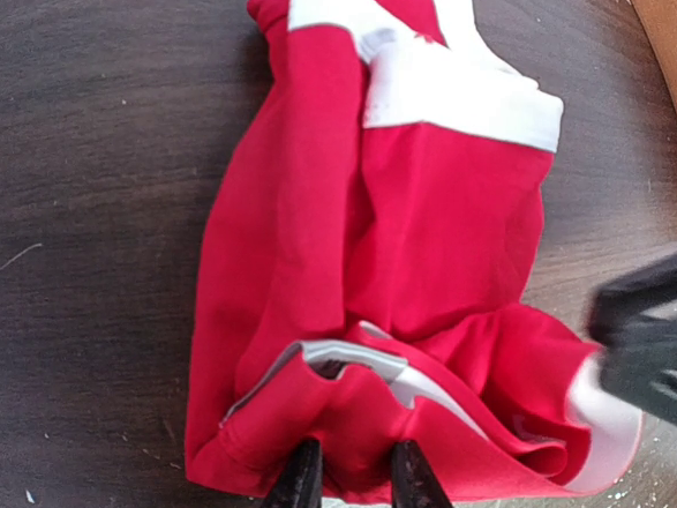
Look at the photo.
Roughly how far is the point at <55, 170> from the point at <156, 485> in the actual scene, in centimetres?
9.6 cm
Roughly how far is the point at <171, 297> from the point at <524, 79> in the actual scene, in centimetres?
13.5 cm
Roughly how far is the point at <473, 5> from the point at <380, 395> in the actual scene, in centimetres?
17.2 cm
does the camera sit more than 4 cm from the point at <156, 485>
Yes
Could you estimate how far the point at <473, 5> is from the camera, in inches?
5.9 in
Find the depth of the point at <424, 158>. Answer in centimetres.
10.6 cm
